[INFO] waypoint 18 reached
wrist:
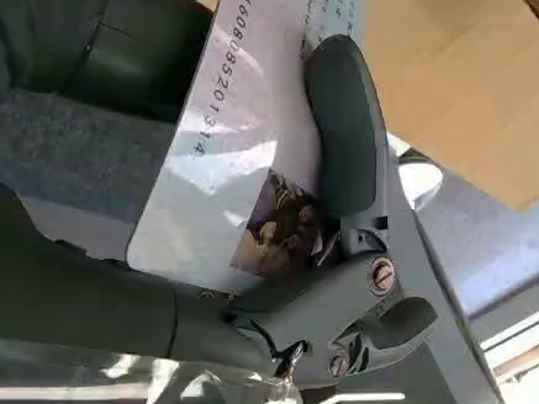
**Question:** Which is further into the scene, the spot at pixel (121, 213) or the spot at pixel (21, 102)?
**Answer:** The spot at pixel (121, 213).

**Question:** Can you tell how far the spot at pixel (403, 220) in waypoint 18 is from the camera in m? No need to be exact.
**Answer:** Approx. 1.5 m.

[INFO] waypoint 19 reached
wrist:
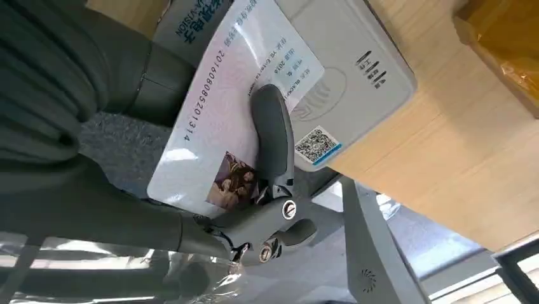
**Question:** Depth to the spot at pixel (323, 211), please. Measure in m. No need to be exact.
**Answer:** Approx. 1.5 m.

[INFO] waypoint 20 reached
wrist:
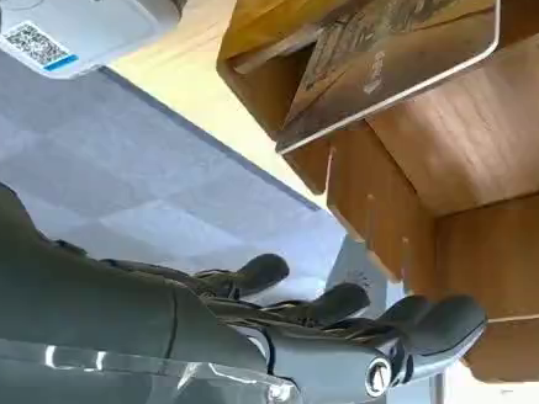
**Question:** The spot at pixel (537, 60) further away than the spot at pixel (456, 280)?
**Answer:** No.

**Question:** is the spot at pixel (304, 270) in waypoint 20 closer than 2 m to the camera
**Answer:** No.

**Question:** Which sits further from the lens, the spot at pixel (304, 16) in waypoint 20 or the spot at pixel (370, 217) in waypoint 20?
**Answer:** The spot at pixel (370, 217) in waypoint 20.

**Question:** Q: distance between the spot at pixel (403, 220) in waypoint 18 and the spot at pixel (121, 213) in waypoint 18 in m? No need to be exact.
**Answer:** Approx. 0.8 m.

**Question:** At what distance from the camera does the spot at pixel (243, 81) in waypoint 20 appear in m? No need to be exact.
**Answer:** Approx. 0.2 m.

